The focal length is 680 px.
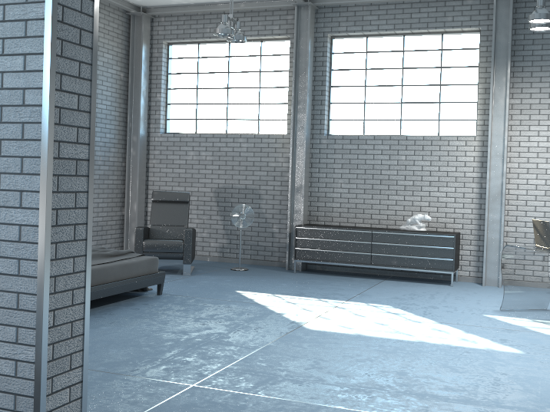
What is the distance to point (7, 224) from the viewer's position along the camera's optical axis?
9.68 ft

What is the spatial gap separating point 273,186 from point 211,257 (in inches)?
60.5

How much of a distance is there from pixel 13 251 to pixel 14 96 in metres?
0.66

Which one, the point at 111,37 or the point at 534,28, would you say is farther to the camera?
the point at 111,37

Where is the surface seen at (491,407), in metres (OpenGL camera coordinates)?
(1.29, -1.20, -4.04)

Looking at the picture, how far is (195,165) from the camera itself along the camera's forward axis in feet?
35.7

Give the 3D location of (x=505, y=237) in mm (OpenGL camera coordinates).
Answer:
(3123, -426, -9103)

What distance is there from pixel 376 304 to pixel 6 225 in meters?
5.04

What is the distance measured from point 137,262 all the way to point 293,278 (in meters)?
2.60

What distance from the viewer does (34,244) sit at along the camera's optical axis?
2.90 metres

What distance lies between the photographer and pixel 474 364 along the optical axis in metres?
5.00

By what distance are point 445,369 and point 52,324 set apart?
2963 millimetres

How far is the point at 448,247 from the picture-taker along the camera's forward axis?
29.1 ft

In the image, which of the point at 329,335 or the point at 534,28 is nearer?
the point at 329,335

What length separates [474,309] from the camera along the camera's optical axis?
7.24 meters

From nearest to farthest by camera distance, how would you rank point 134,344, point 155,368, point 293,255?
point 155,368
point 134,344
point 293,255

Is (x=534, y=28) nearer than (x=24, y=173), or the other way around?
(x=24, y=173)

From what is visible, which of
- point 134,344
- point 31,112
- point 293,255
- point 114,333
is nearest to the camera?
point 31,112

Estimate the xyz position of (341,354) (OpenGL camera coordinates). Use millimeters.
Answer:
(507, -1134, -5193)

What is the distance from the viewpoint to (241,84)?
10.8 meters

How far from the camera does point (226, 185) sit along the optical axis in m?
10.7

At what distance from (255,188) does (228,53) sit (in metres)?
2.22

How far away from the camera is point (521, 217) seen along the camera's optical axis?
902 cm
